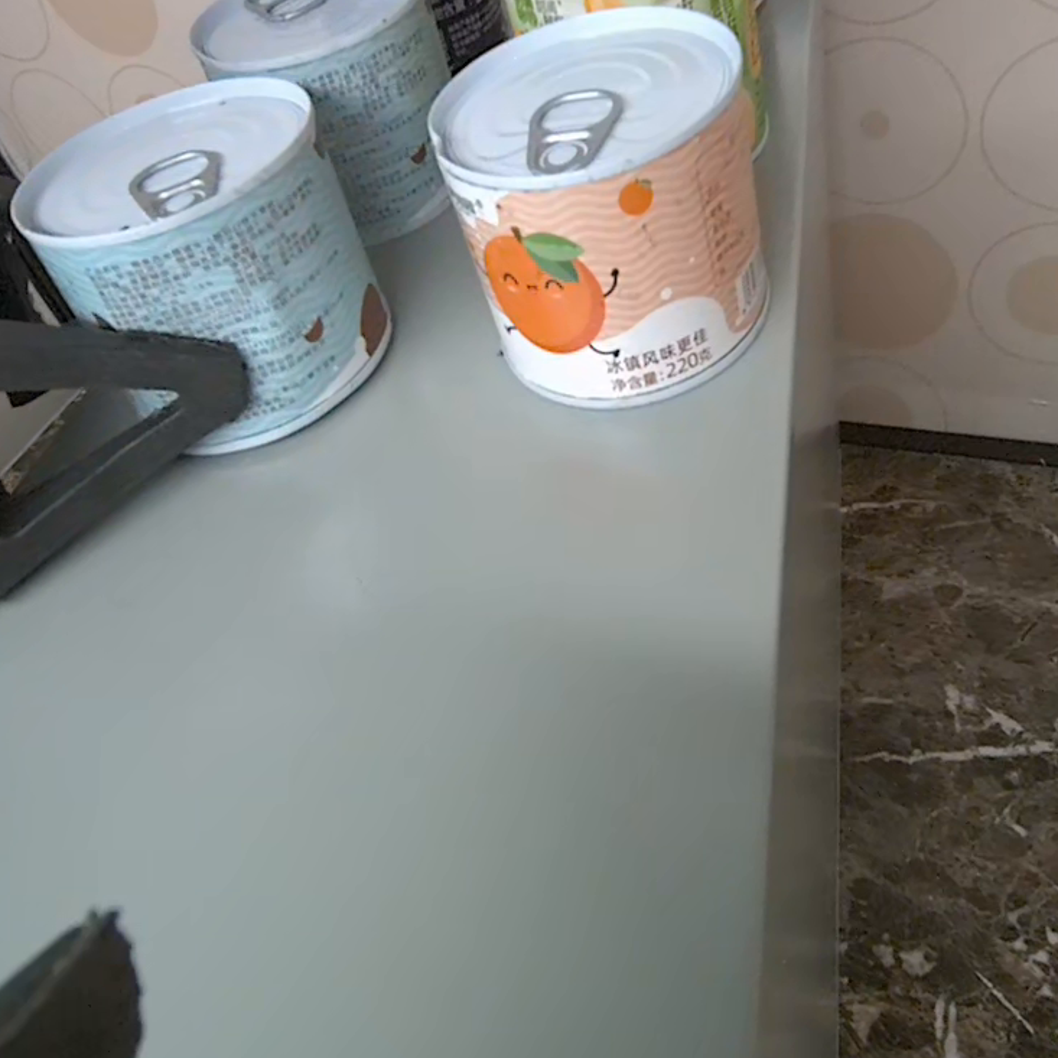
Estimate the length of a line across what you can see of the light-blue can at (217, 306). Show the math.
True size: about 9.4 cm
Edges: (142, 104), (268, 442)
Size in pixels = sqrt((268 - 142)^2 + (442 - 104)^2) = 361 px
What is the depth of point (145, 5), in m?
0.701
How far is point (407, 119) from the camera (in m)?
0.299
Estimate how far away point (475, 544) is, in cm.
21.7
